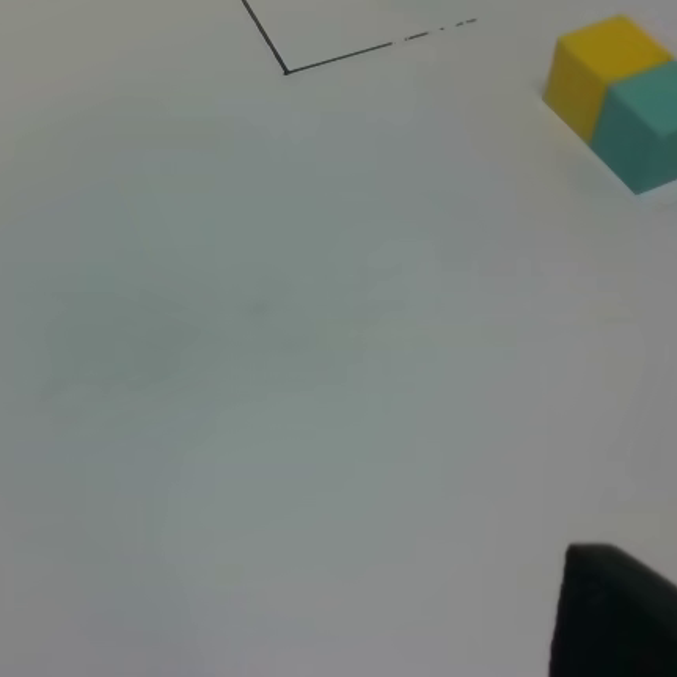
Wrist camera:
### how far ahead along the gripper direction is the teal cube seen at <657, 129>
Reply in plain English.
The fingertips would draw level with the teal cube seen at <657, 129> after a forward move of 12.7 inches.

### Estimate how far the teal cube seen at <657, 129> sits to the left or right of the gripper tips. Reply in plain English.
The sideways correction needed to align the end effector with the teal cube seen at <657, 129> is 7.4 inches to the right.

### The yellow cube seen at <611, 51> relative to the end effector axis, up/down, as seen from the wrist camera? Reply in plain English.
The vertical component of the yellow cube seen at <611, 51>'s offset from the gripper axis, in the wrist image, is 1.0 inches up.

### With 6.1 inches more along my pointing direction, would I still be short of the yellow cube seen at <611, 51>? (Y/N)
Y

